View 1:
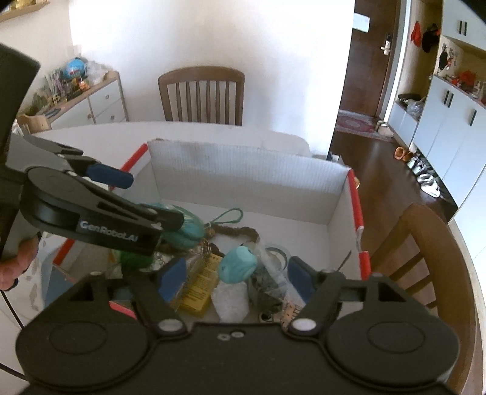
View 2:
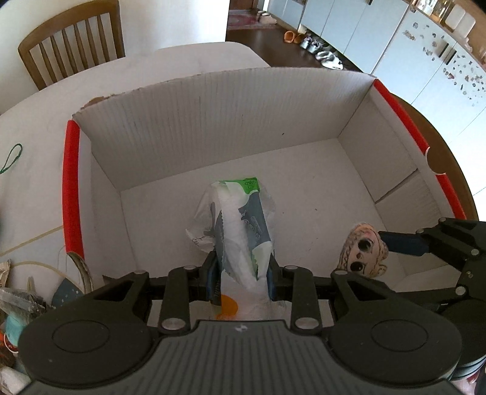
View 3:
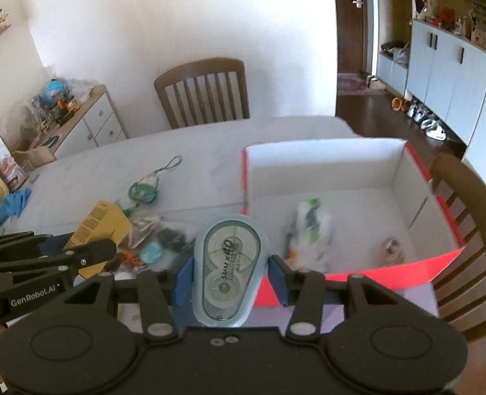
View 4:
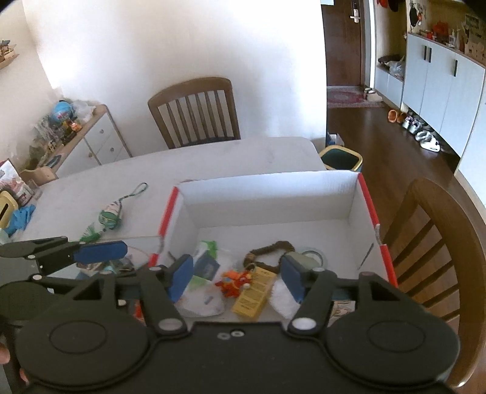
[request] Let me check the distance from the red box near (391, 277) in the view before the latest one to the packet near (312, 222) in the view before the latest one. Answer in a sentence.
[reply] The packet near (312, 222) in the view before the latest one lies at a distance from the red box near (391, 277) in the view before the latest one of about 13.4 centimeters.
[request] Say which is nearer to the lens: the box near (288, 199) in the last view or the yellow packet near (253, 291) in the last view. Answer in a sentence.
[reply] The nearer to the camera, of the box near (288, 199) in the last view and the yellow packet near (253, 291) in the last view, is the yellow packet.
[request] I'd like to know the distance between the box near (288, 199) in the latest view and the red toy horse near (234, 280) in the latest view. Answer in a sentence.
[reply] Taking depth into account, the box near (288, 199) in the latest view and the red toy horse near (234, 280) in the latest view are 15.0 centimeters apart.
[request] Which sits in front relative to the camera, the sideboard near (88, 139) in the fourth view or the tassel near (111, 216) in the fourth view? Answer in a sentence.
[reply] Measured from the camera, the closer of the sideboard near (88, 139) in the fourth view and the tassel near (111, 216) in the fourth view is the tassel.
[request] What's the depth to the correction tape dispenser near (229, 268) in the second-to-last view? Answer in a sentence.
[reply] The depth of the correction tape dispenser near (229, 268) in the second-to-last view is 13.4 centimeters.
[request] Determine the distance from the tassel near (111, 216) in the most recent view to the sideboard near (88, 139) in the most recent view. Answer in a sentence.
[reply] The distance separating the tassel near (111, 216) in the most recent view and the sideboard near (88, 139) in the most recent view is roughly 84.6 centimeters.
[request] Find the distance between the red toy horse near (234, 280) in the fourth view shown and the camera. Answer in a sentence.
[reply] The distance between the lens and the red toy horse near (234, 280) in the fourth view shown is 30.2 centimeters.
